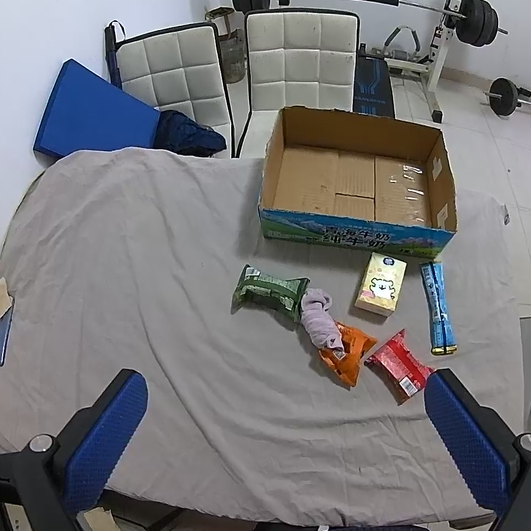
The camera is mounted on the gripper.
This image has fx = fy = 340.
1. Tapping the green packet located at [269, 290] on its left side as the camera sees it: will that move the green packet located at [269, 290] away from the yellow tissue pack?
No.
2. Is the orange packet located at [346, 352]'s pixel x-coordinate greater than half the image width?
Yes.
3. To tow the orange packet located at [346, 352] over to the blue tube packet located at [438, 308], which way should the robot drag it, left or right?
Right.
